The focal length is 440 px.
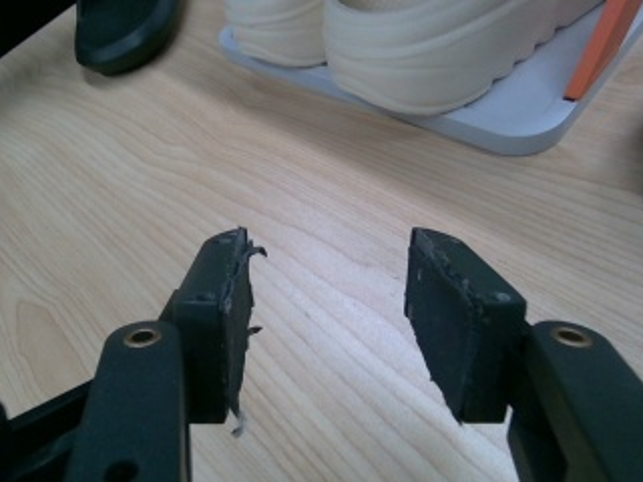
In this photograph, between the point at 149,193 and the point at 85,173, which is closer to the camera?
the point at 149,193

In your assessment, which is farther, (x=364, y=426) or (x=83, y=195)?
(x=83, y=195)

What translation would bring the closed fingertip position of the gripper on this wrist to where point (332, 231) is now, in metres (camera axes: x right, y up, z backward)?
(0.003, 0.011, -0.096)

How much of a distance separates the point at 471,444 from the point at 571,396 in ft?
0.34

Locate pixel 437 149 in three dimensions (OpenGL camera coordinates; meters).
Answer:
(0.057, 0.045, -0.221)

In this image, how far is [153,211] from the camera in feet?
0.81

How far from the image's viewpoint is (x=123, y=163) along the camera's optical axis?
0.914ft

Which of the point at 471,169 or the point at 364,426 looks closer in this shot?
the point at 364,426

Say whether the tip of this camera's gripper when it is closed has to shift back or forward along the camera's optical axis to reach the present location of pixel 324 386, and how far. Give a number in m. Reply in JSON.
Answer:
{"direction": "forward", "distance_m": 0.057}

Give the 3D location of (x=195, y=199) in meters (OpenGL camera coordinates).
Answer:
(-0.071, 0.023, -0.243)

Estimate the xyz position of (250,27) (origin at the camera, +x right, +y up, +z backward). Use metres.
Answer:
(-0.041, 0.123, -0.248)

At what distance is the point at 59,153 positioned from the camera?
30.5 centimetres

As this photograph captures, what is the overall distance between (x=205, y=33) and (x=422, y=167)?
0.23m

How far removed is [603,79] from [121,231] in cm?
26.1

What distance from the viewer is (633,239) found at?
0.17 metres

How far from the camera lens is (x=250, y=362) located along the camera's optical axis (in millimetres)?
182

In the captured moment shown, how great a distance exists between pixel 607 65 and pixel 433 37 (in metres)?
0.09

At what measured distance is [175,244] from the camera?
9.00 inches

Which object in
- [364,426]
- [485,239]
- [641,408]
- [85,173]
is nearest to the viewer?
[641,408]

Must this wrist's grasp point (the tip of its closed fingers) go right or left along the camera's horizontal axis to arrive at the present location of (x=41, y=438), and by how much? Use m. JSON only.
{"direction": "left", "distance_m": 0.042}

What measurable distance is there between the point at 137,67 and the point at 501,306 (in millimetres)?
358

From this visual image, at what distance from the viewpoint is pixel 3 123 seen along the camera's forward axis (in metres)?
0.35

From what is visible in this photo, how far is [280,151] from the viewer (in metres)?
0.25

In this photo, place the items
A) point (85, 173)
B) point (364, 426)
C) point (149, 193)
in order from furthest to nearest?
point (85, 173)
point (149, 193)
point (364, 426)

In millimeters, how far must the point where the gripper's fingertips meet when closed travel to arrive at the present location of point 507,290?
47

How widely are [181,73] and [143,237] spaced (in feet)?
0.49

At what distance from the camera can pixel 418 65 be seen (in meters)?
0.19
